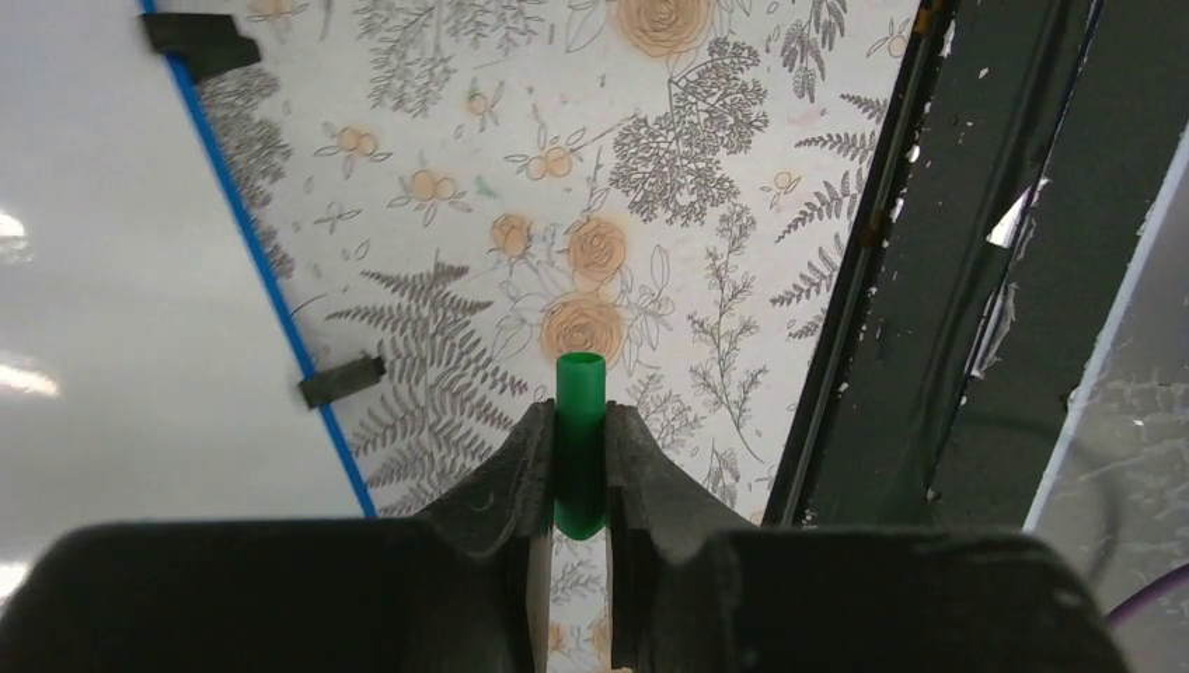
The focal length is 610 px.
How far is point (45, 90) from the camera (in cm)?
20.1
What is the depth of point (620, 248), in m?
0.279
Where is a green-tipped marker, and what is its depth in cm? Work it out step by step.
Location: (579, 417)
Edge pixels: (579, 352), (579, 540)
Size in pixels = 540 - 352 = 188 px
Actual size ≈ 4.1 cm
Distance = focal length · actual size / size in pixels = 610 · 4.1 / 188 = 13.3 cm
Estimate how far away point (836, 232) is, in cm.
28.1
